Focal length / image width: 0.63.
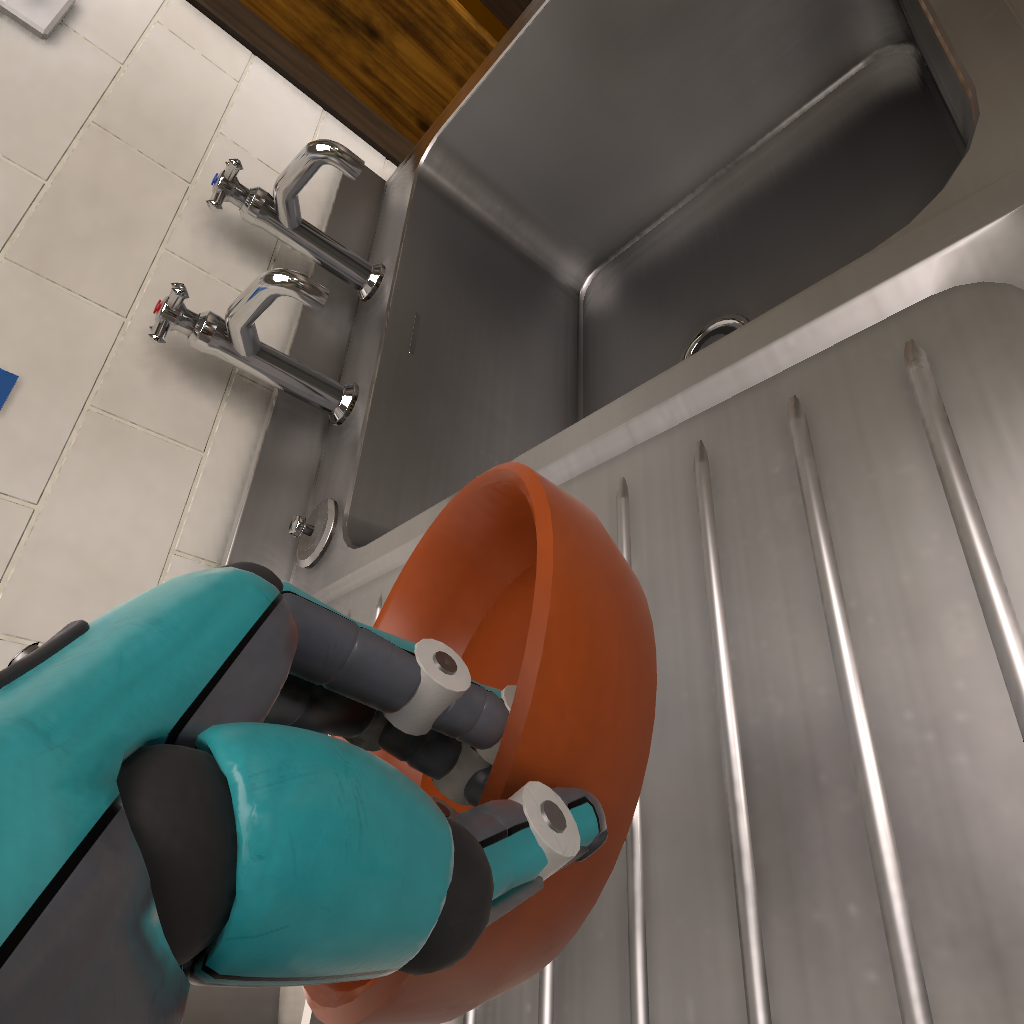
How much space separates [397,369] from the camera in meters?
0.674

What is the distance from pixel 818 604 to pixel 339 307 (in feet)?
2.217

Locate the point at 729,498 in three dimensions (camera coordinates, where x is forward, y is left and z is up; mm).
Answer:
(277, -91, 6)

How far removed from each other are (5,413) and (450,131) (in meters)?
0.578

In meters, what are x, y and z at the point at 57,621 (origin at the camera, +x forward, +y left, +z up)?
(0.493, 0.339, -0.082)

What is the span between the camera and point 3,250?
557 millimetres

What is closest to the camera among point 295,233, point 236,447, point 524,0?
point 236,447

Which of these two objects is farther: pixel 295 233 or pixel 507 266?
pixel 507 266

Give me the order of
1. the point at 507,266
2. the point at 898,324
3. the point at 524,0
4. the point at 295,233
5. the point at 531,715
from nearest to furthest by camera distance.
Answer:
the point at 531,715, the point at 898,324, the point at 295,233, the point at 507,266, the point at 524,0

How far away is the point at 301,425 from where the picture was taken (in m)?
0.677

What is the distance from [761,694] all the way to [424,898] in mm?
200

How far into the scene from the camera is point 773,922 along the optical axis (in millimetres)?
204

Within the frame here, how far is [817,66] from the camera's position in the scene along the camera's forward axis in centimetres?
71.0

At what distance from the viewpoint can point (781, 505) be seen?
257mm

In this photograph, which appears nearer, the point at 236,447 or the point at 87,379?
the point at 87,379

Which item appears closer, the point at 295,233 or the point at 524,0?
the point at 295,233

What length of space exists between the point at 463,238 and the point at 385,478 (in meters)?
0.382

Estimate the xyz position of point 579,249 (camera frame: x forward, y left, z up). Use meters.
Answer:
(0.927, -0.095, 0.369)

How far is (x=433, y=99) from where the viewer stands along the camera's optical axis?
5.802 feet

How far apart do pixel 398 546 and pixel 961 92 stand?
39.4 centimetres

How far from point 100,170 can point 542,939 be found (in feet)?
2.566

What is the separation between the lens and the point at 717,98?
2.447 ft

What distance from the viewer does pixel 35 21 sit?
637mm
